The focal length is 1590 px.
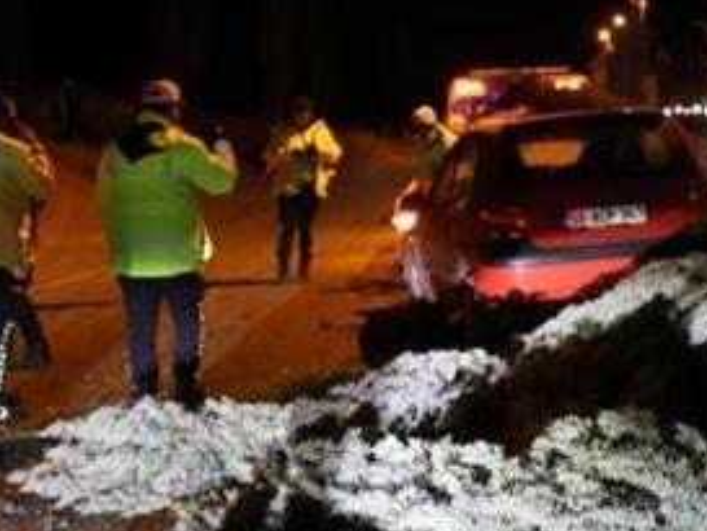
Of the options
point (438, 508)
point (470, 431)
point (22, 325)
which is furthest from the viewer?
point (22, 325)

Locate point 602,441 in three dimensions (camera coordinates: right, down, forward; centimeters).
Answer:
(93, 66, 601)

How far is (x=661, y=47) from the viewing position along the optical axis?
5226 cm

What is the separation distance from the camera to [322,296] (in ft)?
47.1

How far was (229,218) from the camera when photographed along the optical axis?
27.9 meters

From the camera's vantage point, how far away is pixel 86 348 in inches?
455

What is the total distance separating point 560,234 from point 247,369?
216 centimetres

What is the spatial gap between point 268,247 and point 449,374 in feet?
41.8

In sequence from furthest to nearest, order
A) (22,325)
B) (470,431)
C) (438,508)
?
(22,325) → (470,431) → (438,508)

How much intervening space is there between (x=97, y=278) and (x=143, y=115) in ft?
31.0

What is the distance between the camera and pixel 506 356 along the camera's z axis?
29.5ft

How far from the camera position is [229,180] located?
322 inches

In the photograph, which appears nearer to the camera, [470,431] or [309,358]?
[470,431]

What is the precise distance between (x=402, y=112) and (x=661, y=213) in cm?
6870

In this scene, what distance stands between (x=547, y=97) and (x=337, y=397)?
602 inches

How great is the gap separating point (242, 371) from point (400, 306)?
3.54 m

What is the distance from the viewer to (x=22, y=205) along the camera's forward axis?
890cm

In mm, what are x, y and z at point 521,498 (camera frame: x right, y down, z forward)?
(579, 807, 5526)

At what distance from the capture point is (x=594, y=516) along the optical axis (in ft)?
17.1

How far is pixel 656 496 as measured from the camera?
17.8 ft

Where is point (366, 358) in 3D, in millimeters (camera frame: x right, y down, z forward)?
(83, 624, 10626)

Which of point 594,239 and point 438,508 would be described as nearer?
point 438,508
